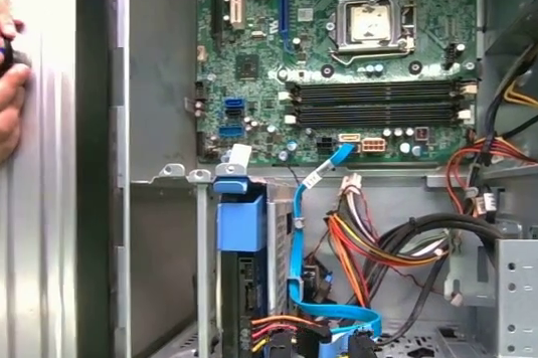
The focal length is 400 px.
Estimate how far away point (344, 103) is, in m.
0.350
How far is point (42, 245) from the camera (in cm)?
41.7
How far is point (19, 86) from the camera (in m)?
0.408
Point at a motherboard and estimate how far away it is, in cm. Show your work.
Location: (330, 48)
Opposite edges: (197, 58), (476, 58)
Span in the image = 476 - 197 = 279 px
Real span ~ 24.8 cm
Distance = focal length * real span / span in the image = 400 * 24.8 / 279 = 35.6 cm
